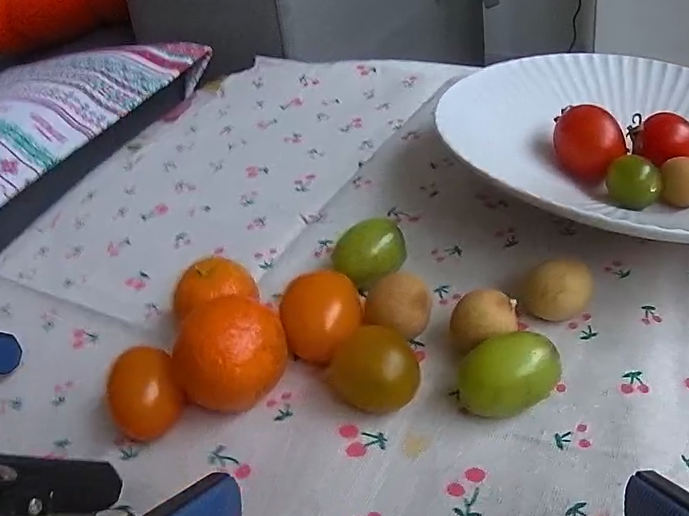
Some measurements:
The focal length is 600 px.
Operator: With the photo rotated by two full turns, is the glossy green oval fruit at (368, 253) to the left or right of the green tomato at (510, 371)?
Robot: Left
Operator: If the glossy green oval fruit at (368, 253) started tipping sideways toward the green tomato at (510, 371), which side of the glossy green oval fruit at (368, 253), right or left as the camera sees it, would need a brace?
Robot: Right
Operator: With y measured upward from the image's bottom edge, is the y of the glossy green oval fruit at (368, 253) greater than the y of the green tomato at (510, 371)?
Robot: Yes
